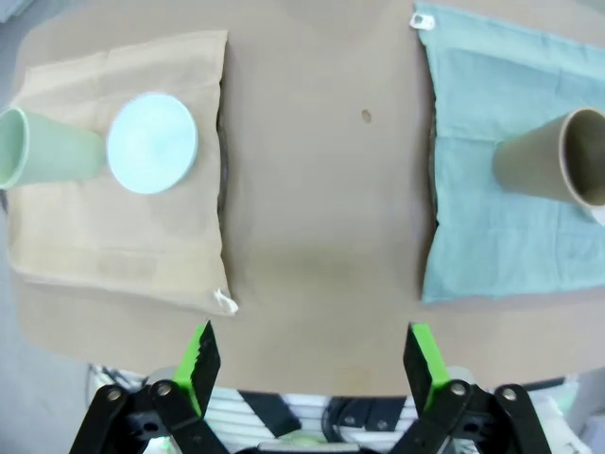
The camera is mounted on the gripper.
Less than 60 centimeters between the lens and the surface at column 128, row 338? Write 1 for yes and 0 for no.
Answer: 1
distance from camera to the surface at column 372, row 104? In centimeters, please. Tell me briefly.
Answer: The distance from the camera to the surface at column 372, row 104 is 37.6 centimeters.
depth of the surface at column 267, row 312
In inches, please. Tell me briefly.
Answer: Along the camera's viewing axis, the surface at column 267, row 312 is 16.4 inches out.
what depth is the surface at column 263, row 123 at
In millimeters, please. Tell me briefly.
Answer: The camera sees the surface at column 263, row 123 at a depth of 389 millimeters.
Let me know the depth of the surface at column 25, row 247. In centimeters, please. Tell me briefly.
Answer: The depth of the surface at column 25, row 247 is 42.9 centimeters.
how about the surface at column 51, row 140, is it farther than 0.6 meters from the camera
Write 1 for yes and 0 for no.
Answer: 0
